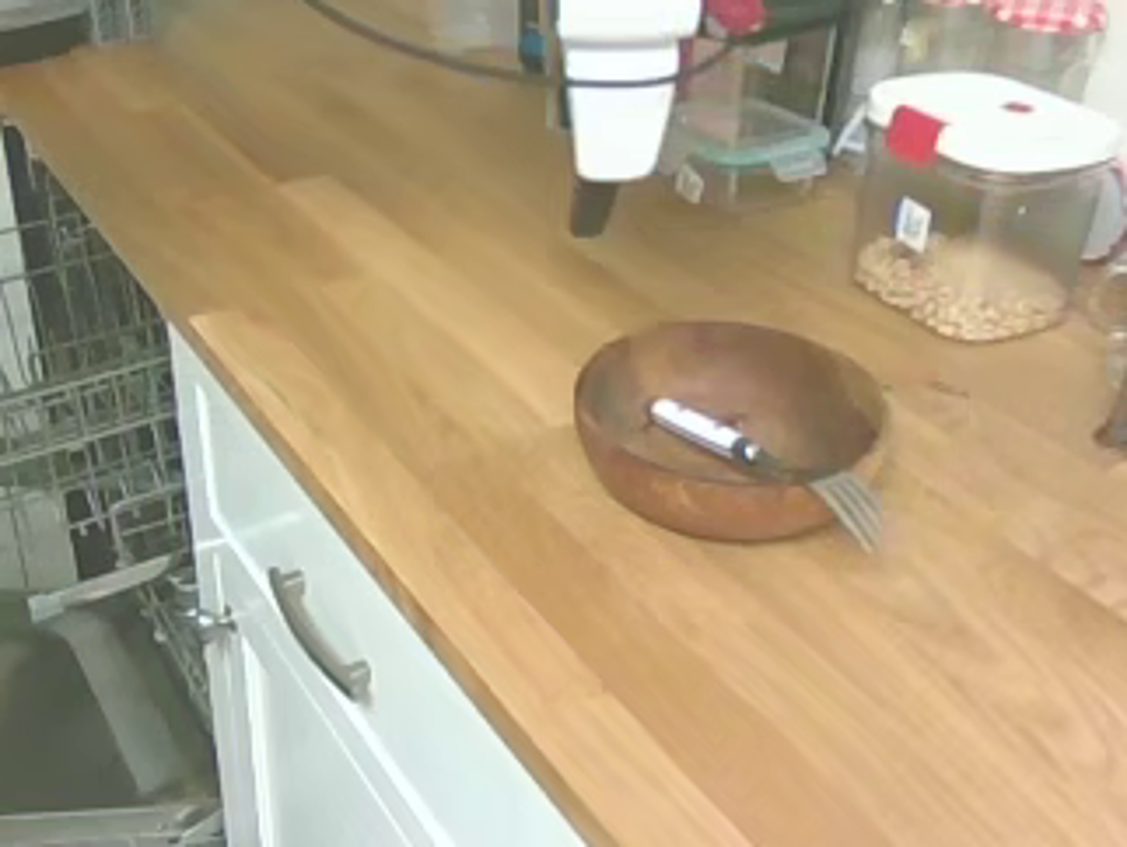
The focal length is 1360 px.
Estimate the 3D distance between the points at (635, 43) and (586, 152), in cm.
6.0
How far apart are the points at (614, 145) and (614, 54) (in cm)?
4.5
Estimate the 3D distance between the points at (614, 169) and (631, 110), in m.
0.04
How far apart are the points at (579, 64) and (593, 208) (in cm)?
13.8
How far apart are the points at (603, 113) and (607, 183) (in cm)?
9.7
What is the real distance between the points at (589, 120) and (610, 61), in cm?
3.0
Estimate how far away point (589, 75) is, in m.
0.62
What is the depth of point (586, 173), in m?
0.66
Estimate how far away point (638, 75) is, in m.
0.62
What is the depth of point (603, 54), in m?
0.62
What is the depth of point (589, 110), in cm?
63.0
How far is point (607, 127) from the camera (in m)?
0.64
